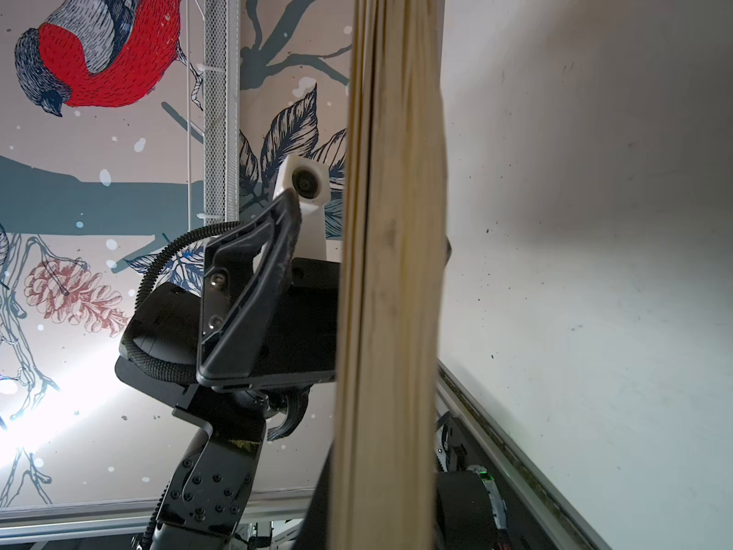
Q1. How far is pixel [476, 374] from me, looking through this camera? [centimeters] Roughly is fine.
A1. Maybe 36 cm.

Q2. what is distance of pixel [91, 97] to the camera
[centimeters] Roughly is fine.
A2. That's 49 cm.

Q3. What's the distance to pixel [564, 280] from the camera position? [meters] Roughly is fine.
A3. Depth: 0.23 m.

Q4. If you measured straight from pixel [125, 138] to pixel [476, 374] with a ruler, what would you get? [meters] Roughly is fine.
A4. About 0.63 m.

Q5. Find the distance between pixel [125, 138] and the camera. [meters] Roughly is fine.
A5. Approximately 0.51 m.

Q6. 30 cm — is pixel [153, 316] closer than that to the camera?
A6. Yes

